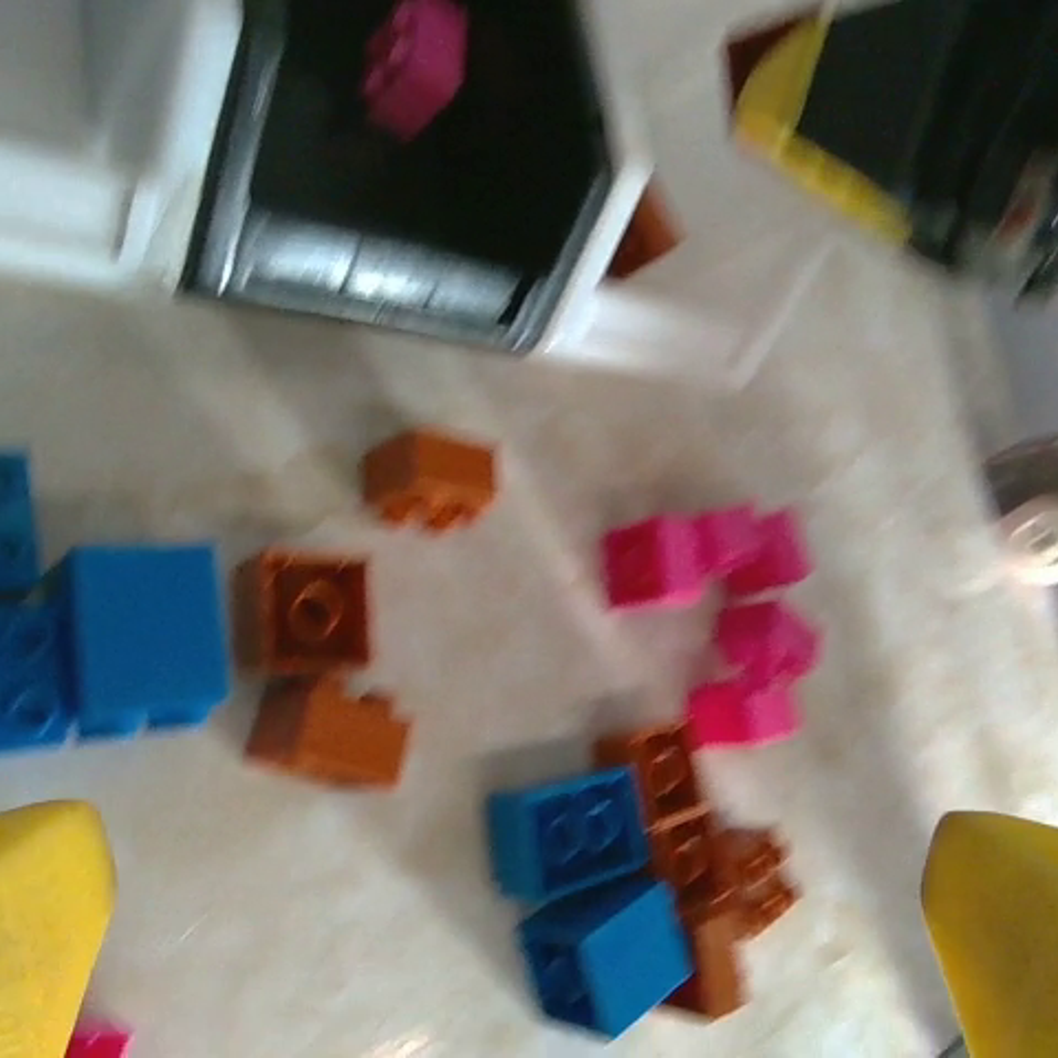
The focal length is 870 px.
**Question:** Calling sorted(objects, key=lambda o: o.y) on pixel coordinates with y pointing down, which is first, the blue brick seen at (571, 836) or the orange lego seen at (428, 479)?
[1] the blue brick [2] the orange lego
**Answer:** 2

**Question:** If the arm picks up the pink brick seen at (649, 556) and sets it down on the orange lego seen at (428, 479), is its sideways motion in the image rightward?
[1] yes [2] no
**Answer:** 2

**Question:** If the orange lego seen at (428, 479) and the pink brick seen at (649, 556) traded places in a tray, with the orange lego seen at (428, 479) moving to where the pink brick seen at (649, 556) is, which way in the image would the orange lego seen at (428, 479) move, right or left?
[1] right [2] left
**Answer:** 1

